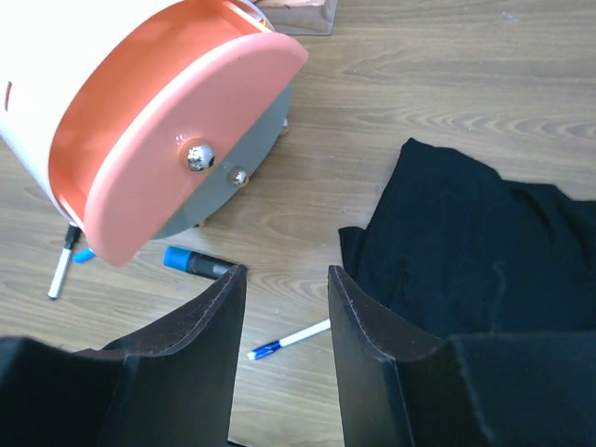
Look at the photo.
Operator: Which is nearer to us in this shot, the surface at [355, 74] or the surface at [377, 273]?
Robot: surface at [377, 273]
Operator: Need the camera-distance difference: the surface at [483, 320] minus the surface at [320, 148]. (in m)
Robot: -0.077
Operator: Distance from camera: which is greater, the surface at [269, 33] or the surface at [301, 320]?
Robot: surface at [301, 320]
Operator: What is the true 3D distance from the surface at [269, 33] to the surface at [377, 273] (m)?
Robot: 0.254
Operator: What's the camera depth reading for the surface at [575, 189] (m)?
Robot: 0.378
